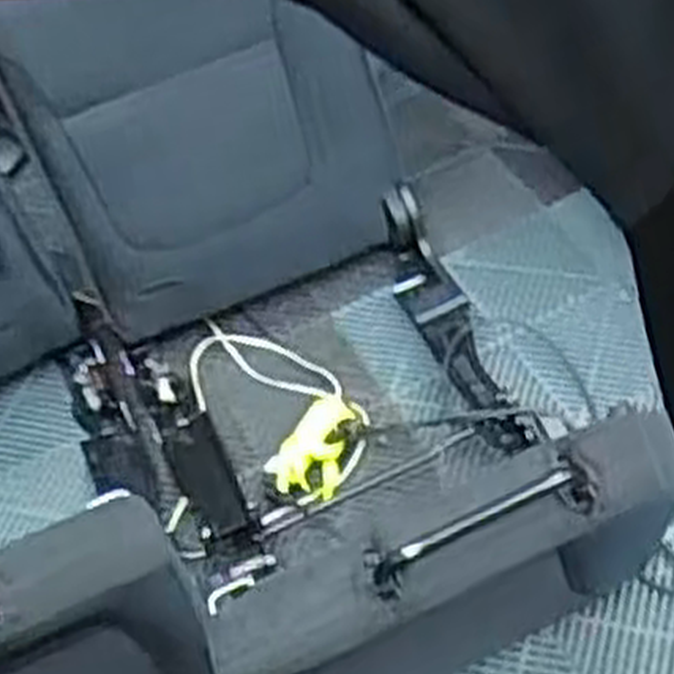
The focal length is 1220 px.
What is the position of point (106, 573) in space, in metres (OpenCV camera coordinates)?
(-0.202, 0.209, 1.116)

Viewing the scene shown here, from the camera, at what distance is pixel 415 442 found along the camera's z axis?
5.127ft

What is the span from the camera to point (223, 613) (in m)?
1.08

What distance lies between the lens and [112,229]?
1.57 metres

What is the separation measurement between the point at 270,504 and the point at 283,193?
407mm

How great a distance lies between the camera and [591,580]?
1339 millimetres

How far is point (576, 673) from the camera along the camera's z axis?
138.8cm

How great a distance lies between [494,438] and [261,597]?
21.38 inches

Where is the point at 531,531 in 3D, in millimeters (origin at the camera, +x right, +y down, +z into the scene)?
(172, 172, 1077)

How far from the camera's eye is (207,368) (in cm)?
171.4

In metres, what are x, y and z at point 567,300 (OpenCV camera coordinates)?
(0.324, -0.051, 1.698)

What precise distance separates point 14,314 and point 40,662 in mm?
585

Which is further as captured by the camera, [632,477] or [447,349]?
[447,349]

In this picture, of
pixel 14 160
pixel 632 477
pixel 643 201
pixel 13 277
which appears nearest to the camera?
pixel 643 201

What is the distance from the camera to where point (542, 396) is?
1603 millimetres

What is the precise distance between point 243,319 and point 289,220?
0.17m

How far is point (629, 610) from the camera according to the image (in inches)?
55.93

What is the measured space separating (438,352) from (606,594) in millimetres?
420

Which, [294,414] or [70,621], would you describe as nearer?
[70,621]

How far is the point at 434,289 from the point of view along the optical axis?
67.72 inches

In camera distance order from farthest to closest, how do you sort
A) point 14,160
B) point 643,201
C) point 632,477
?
1. point 14,160
2. point 632,477
3. point 643,201

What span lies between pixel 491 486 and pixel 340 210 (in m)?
0.67

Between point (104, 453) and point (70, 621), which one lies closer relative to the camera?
point (70, 621)
